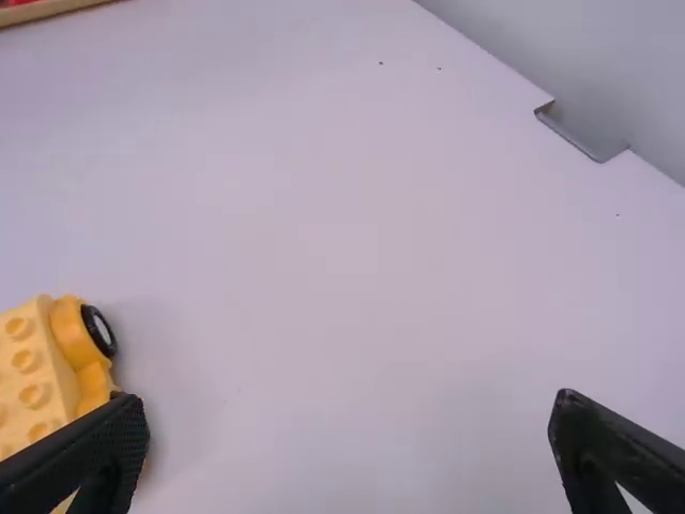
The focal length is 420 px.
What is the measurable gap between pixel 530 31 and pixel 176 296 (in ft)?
1.127

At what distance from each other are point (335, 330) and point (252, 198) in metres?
0.103

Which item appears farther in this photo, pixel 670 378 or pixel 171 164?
pixel 171 164

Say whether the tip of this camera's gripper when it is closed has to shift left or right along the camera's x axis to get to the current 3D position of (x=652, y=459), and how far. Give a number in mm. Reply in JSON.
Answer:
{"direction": "right", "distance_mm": 47}

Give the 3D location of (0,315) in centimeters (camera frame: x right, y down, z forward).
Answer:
(-14.5, 2.3, 17.6)

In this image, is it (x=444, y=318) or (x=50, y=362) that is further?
(x=444, y=318)

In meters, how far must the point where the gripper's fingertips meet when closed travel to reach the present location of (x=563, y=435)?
0.047

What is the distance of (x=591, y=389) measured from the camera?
202mm

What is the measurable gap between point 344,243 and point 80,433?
0.600ft

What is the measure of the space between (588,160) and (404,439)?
232 millimetres

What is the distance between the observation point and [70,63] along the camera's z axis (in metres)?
0.335

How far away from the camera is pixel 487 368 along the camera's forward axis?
207 mm

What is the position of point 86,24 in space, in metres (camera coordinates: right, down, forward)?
(-0.228, -0.210, 0.367)

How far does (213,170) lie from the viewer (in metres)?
0.275

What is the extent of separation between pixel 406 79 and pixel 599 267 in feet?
0.660

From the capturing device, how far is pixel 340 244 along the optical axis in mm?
245

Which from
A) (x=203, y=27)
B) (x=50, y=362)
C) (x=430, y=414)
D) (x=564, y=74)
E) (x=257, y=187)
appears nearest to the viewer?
(x=50, y=362)

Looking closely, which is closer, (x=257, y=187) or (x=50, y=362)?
(x=50, y=362)

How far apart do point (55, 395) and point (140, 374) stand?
0.046 m

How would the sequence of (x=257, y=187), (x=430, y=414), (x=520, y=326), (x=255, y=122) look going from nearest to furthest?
1. (x=430, y=414)
2. (x=520, y=326)
3. (x=257, y=187)
4. (x=255, y=122)

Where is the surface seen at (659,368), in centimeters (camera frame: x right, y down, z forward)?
(15.9, 5.4, 20.9)

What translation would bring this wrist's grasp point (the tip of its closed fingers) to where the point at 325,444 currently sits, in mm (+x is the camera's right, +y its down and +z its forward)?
(-9, 47, 91)

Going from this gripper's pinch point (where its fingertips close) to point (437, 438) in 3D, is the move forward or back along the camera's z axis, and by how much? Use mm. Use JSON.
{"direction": "forward", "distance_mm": 94}

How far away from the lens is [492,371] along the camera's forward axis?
0.676ft

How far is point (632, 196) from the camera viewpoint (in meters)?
0.273

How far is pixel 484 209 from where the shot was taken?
10.34 inches

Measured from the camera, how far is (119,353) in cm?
20.7
